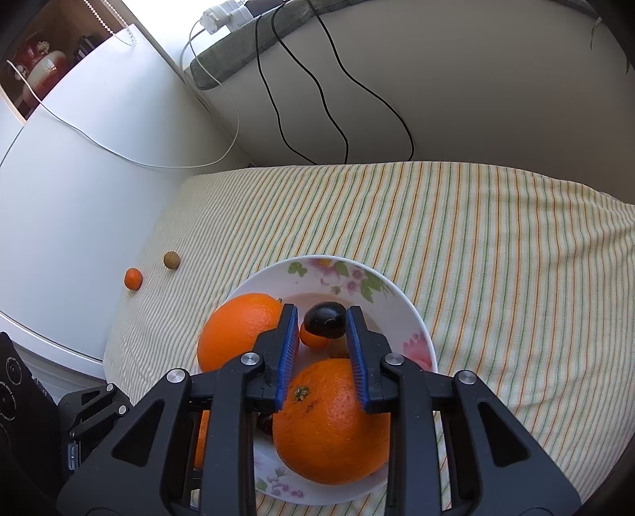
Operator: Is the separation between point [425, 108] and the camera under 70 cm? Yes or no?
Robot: Yes.
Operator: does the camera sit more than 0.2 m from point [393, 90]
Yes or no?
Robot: Yes.
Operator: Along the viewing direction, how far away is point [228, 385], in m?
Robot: Maybe 0.061 m.
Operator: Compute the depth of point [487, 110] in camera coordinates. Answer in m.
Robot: Around 0.229 m.
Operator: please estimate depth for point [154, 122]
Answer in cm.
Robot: That's 36.9 cm.
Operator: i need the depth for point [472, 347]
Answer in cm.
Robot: About 12.3 cm from the camera.
